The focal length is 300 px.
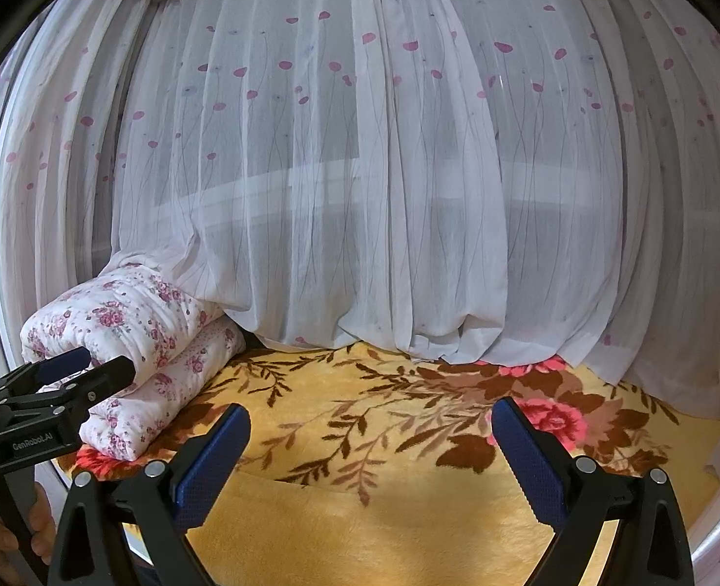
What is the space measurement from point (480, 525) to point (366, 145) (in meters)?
0.740

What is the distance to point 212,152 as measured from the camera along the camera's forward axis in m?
0.663

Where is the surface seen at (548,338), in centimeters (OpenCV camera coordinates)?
(47.4, 10.5, 64.2)

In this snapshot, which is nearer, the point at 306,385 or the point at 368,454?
the point at 368,454

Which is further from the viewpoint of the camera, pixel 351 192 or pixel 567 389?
pixel 351 192

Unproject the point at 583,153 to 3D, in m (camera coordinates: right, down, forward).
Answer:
(0.550, -0.368, 0.536)

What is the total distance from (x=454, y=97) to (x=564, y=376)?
71.3 centimetres

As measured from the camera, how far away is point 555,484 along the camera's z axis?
0.185ft

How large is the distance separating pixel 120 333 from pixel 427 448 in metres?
0.596

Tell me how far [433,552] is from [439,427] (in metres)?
0.266

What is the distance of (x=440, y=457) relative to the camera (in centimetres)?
42.3

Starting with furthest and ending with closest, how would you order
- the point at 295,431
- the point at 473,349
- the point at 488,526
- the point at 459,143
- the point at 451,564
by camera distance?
1. the point at 473,349
2. the point at 459,143
3. the point at 295,431
4. the point at 488,526
5. the point at 451,564

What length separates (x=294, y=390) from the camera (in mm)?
651

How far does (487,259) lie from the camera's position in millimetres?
634

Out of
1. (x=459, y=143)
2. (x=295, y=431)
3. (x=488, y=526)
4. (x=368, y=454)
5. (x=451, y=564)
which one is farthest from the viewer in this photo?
(x=459, y=143)

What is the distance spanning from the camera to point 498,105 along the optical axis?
1.892 ft

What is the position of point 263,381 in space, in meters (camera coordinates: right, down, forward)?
(-0.241, 0.213, 0.692)

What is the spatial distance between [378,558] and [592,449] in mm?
401

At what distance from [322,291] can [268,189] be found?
0.290 meters

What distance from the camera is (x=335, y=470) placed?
1.370 ft

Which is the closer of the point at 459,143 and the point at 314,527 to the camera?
the point at 314,527

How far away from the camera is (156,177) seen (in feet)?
2.439

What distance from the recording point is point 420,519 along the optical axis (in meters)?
0.290
